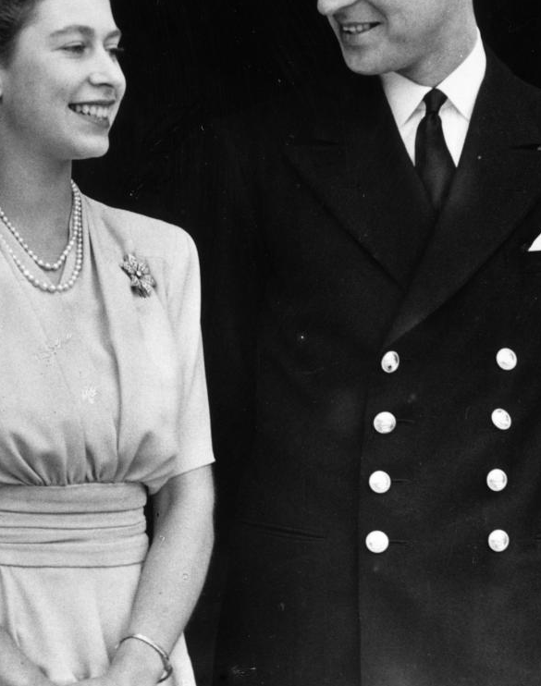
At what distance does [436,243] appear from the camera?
9.41 feet

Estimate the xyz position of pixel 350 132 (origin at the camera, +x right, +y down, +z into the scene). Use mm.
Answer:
(156, -413, 2942)

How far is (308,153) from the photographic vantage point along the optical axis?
9.70 feet

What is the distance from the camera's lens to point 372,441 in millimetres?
2843

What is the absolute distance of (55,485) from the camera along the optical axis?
2524 mm

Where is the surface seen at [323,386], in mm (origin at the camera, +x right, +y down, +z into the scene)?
(101, 84, 2874)

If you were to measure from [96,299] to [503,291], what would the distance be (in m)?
0.81

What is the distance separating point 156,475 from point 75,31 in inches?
31.1

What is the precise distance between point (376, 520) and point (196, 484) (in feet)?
1.21

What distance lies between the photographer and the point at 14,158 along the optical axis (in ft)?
8.59

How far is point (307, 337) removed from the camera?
2896mm

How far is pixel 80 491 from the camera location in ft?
8.33

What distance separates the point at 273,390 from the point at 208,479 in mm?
265

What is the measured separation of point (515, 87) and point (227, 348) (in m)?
0.78

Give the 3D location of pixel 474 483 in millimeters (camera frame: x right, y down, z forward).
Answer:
(389, 269, 2858)

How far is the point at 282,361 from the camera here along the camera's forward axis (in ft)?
9.57

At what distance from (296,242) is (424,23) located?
19.2 inches

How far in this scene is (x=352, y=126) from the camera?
2.94m
